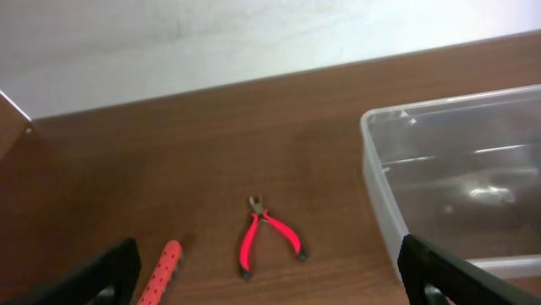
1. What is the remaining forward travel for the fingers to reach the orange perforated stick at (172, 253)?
17.7 centimetres
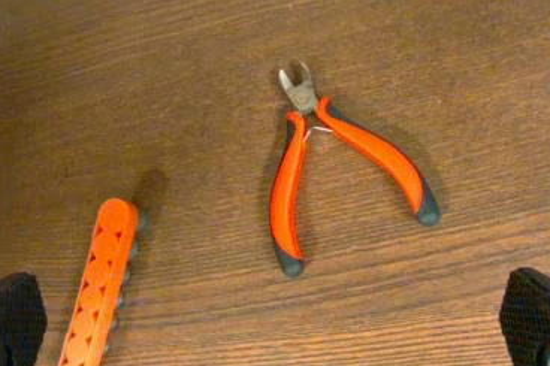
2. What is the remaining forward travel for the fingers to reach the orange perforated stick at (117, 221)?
13.7 centimetres
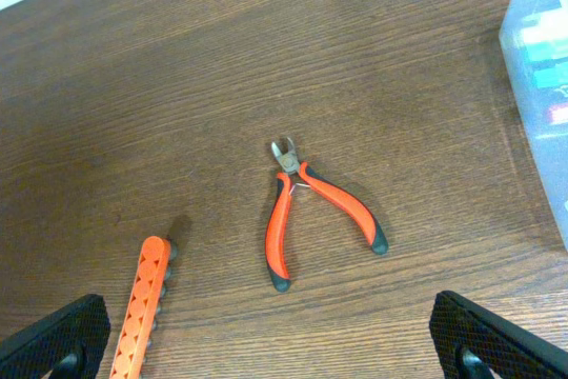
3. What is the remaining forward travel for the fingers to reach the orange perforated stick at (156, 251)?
13.5 centimetres
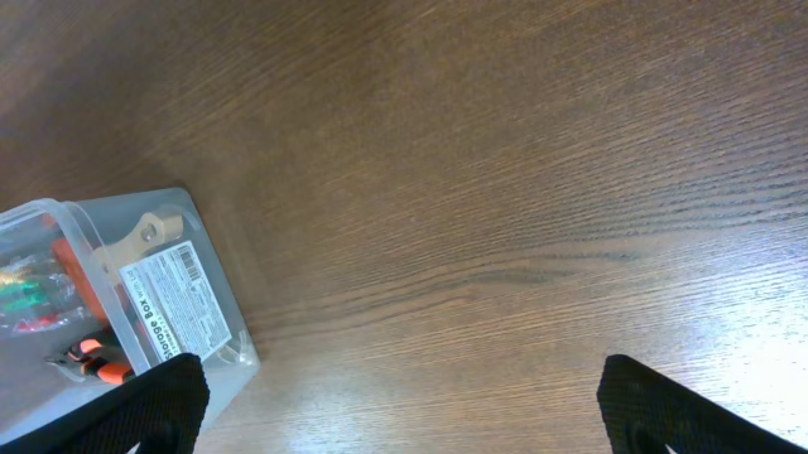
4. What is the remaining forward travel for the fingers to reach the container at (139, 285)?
14.2 centimetres
